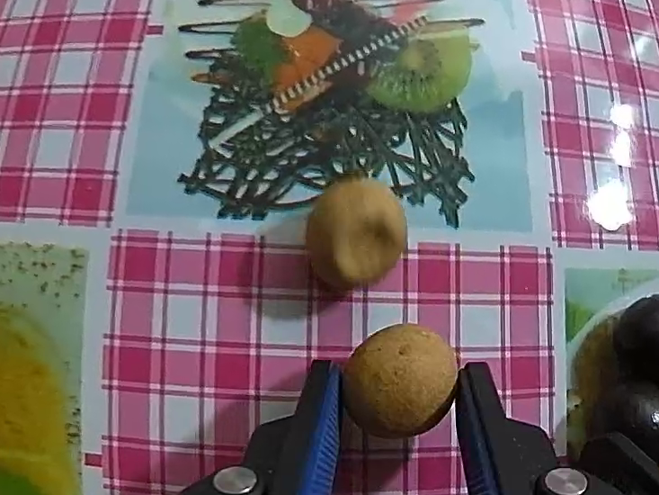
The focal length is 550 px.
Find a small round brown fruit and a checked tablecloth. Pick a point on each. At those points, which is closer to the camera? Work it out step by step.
Small round brown fruit: at (400, 380), depth: about 11.2 cm
Checked tablecloth: at (23, 22), depth: about 14.1 cm
Comparison: 11.2 < 14.1
Closer: small round brown fruit
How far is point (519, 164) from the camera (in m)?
0.16
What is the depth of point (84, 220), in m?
0.13
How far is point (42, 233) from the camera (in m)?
0.13
